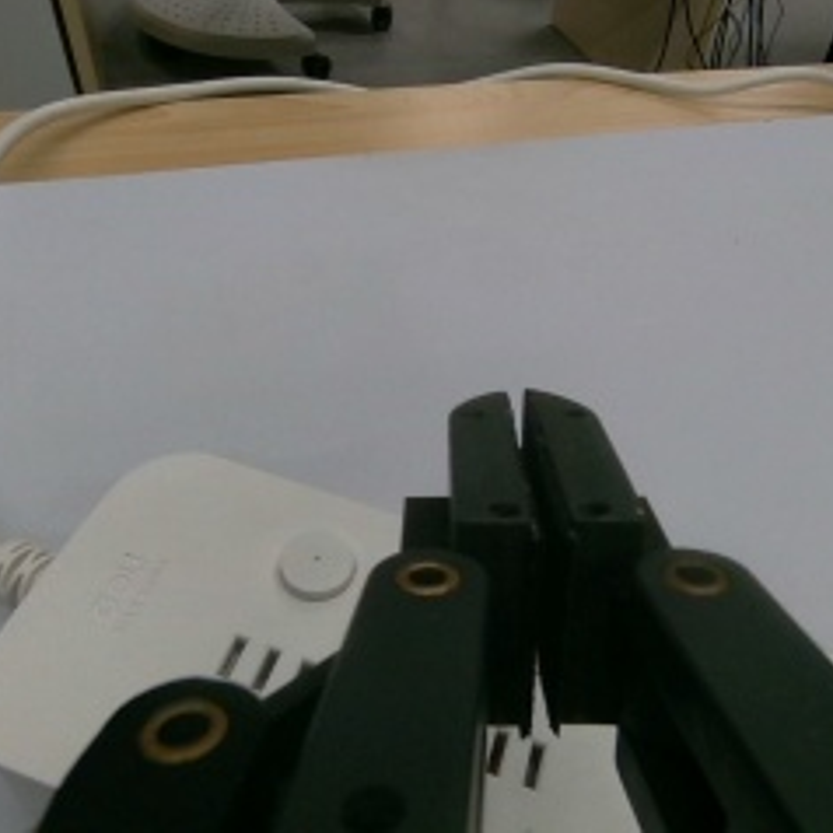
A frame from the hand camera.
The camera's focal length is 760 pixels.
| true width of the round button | 1.4 cm. |
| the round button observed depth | 14.4 cm. |
